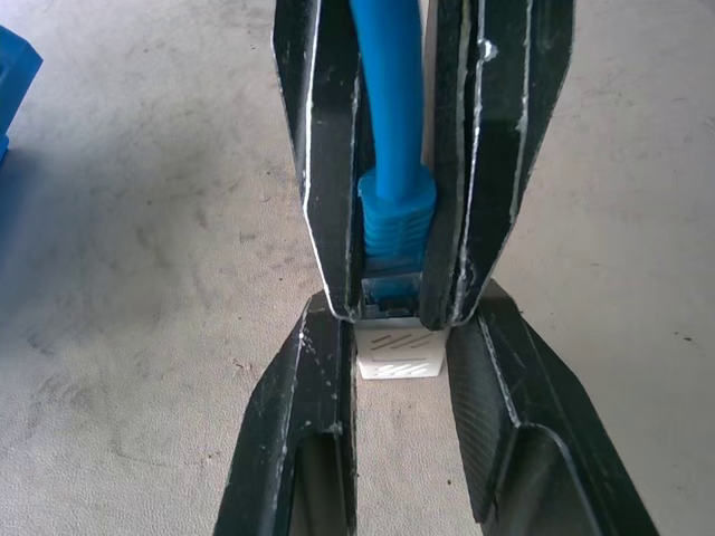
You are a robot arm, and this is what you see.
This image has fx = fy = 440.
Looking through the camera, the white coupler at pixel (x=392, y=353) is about 0.099 metres away.
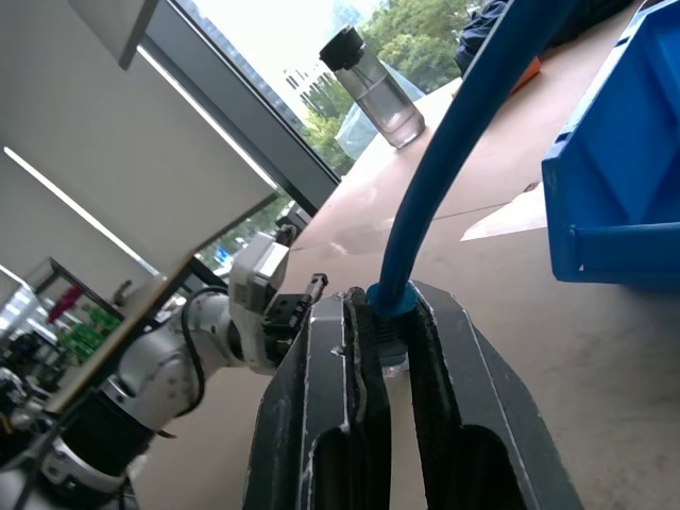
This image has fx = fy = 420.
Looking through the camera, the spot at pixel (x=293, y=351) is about 0.072 metres away.
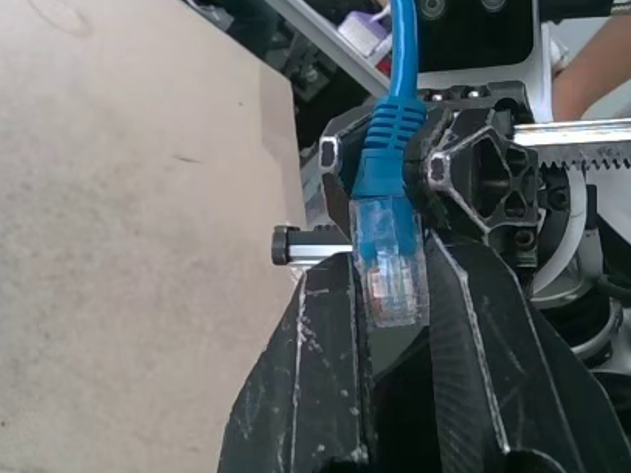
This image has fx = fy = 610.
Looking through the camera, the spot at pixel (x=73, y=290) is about 0.268 metres away.
